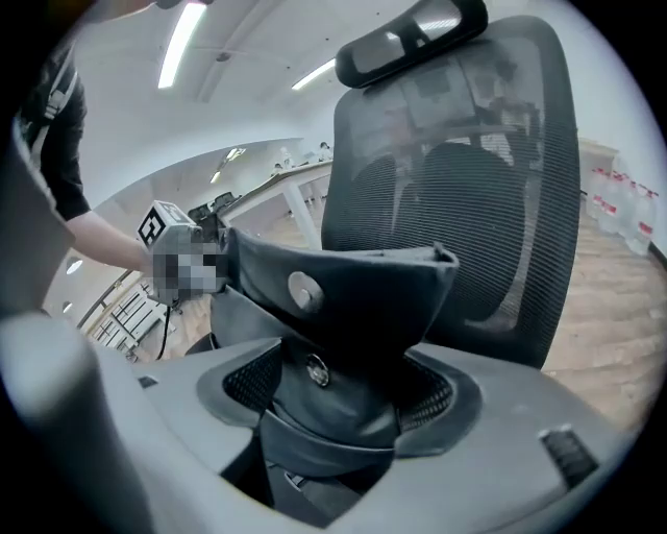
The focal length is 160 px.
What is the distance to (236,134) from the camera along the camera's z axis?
104.75 inches

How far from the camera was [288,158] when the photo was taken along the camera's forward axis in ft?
2.736

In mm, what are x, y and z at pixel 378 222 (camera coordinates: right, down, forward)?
(79, -67, 269)

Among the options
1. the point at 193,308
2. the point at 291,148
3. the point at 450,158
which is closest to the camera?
the point at 450,158

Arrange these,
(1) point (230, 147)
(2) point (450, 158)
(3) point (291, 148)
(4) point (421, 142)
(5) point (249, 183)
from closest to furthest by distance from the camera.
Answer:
1. (2) point (450, 158)
2. (4) point (421, 142)
3. (1) point (230, 147)
4. (3) point (291, 148)
5. (5) point (249, 183)

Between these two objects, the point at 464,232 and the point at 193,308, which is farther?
the point at 193,308

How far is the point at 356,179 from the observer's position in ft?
0.998

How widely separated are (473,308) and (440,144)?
224 mm

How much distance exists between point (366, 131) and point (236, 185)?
8916mm

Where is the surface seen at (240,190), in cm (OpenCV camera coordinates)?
(-480.2, -357.9, 693.5)

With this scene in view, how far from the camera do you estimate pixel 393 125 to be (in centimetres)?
22.1

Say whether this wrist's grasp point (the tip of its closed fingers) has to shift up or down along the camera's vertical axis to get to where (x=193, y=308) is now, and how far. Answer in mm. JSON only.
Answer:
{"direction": "down", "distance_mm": 598}

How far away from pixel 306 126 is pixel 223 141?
8.890 feet

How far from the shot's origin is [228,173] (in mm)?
6229

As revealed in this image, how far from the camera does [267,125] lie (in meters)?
3.233

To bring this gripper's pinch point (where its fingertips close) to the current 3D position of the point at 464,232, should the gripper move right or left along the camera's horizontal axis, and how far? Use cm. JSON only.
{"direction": "right", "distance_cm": 16.5}

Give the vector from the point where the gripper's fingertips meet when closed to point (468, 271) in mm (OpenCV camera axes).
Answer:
(170, -39, 50)

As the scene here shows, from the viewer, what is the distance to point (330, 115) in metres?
3.539

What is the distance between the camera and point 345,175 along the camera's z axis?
33.3 centimetres

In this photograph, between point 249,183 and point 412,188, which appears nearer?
point 412,188

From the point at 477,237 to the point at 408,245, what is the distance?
9.9 cm

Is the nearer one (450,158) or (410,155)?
(450,158)

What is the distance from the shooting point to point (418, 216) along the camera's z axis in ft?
0.682

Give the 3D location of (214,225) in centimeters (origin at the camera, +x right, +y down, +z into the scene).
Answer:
(-178.2, -51.4, 197.1)

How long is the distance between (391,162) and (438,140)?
0.086 metres

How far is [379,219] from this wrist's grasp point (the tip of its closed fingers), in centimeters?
22.1

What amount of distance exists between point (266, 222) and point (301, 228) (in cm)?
85.6
